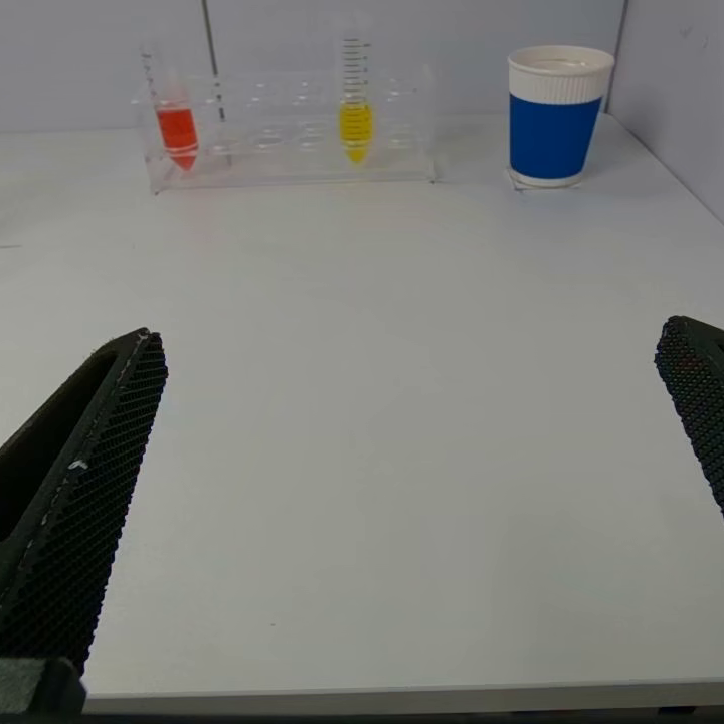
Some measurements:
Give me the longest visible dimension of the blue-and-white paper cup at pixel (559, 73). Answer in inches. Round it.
4 in.
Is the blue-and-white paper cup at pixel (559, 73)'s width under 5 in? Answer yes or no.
Yes.
